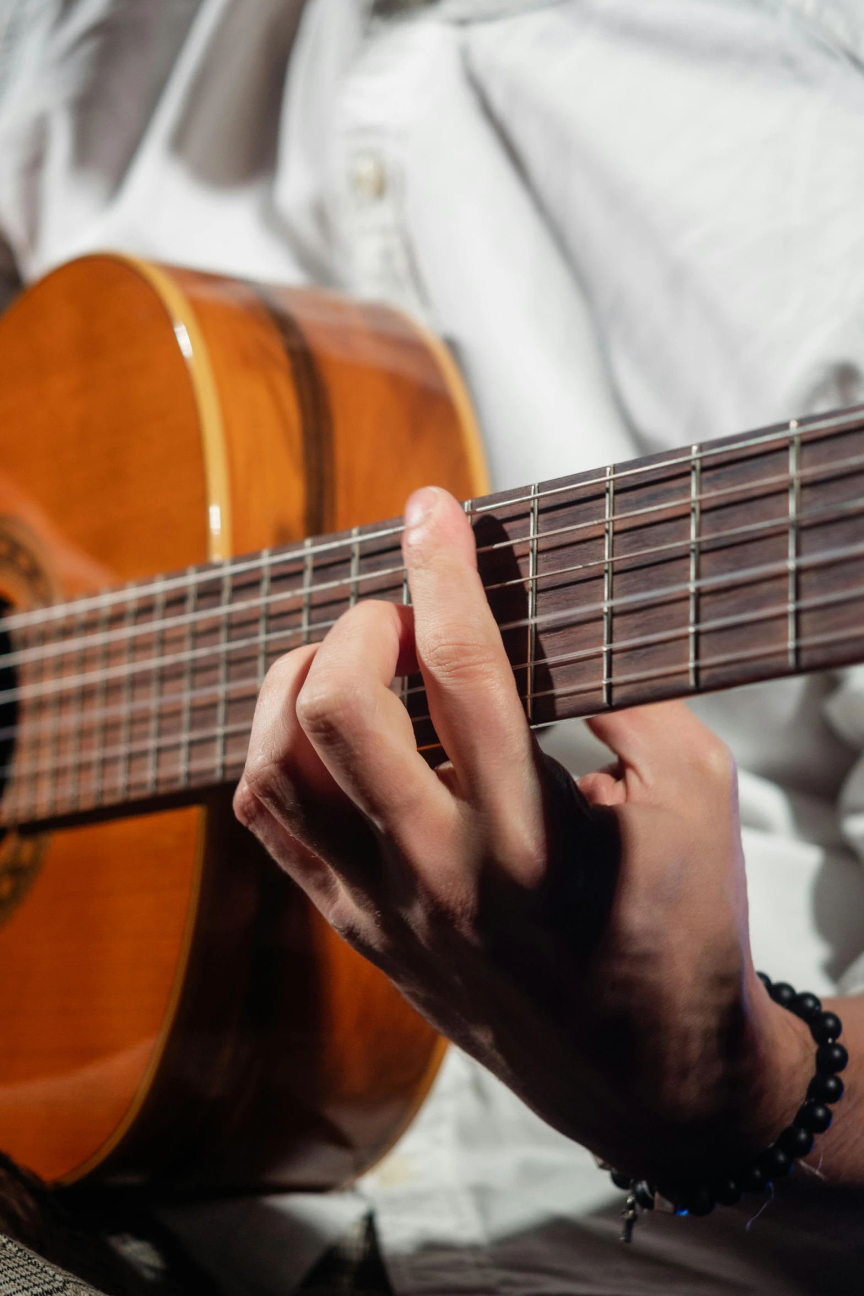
Along the viewing direction, how far away is the spot at x=669, y=470?
(A) 0.539 meters
(B) 0.231 meters
(C) 0.151 meters
(D) 0.353 meters
(D)
the depth at the metal fret at x=696, y=565?
(A) 0.345 meters
(B) 0.560 meters
(C) 0.212 meters
(A)
Which one is deeper in the image, the spot at x=830, y=502 or the black beaded bracelet at x=779, y=1149?
(A) the black beaded bracelet at x=779, y=1149
(B) the spot at x=830, y=502
(A)
Can you estimate how far the spot at x=830, y=502 is from the metal fret at x=696, y=565?
(A) 0.033 meters
(B) 0.051 meters
(C) 0.021 meters
(A)
How far is the spot at x=242, y=608 from where the picture was taken?
(A) 0.448 meters
(B) 2.952 meters
(C) 1.574 meters
(D) 0.840 meters
(A)
